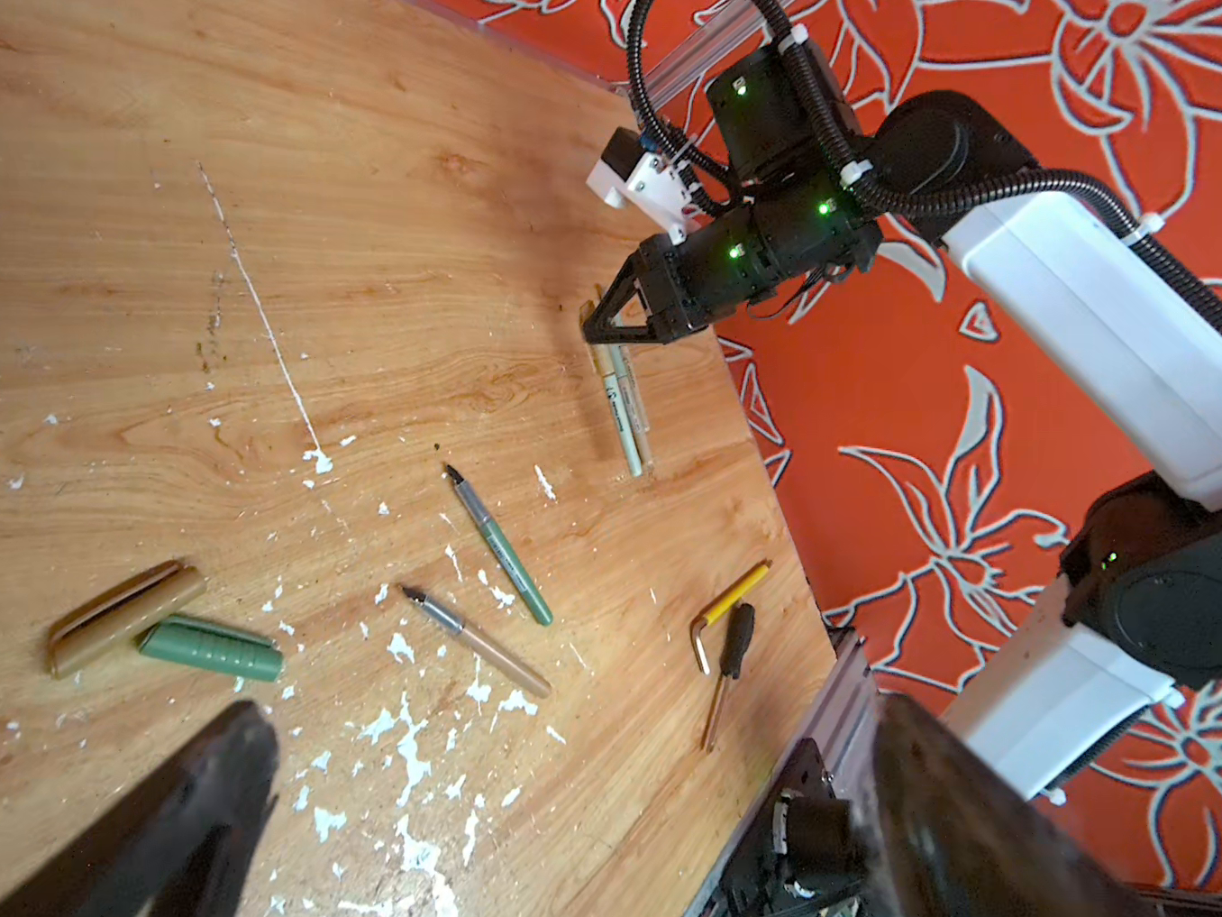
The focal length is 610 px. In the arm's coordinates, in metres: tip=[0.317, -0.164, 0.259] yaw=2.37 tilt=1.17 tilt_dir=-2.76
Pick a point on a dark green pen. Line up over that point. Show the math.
Dark green pen: pixel (460, 484)
Spot straight below the gripper: (136, 761)
Gap right in the image ≈ 0.139 m
Gap up in the image ≈ 0.148 m
Image right, in the arm's axes = (cos(yaw), sin(yaw)) = (cos(2.37), sin(2.37)) = (-0.717, 0.697)
Image up, in the arm's axes = (-sin(yaw), cos(yaw)) = (-0.697, -0.717)
Move = gap right × image right + gap up × image up = 0.139 × (-0.717, 0.697) + 0.148 × (-0.697, -0.717) = (-0.203, -0.009) m
Target = tip + move = (0.317, -0.164) + (-0.203, -0.009) = (0.114, -0.173) m
Distance to move = √((-0.203)² + (-0.009)²) = 0.203 m
Lined up before the move (within 0.02 m)? 0.203 ≥ 0.02, so no
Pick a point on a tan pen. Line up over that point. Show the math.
Tan pen: pixel (484, 646)
Spot straight below the gripper: (136, 761)
Gap right in the image ≈ 0.167 m
Gap up in the image ≈ 0.058 m
Image right, in the arm's axes = (cos(yaw), sin(yaw)) = (cos(2.37), sin(2.37)) = (-0.717, 0.697)
Image up, in the arm's axes = (-sin(yaw), cos(yaw)) = (-0.697, -0.717)
Move = gap right × image right + gap up × image up = 0.167 × (-0.717, 0.697) + 0.058 × (-0.697, -0.717) = (-0.160, 0.075) m
Target = tip + move = (0.317, -0.164) + (-0.160, 0.075) = (0.157, -0.089) m
Distance to move = √((-0.160)² + 0.075²) = 0.177 m
Lined up before the move (within 0.02 m)? 0.177 ≥ 0.02, so no
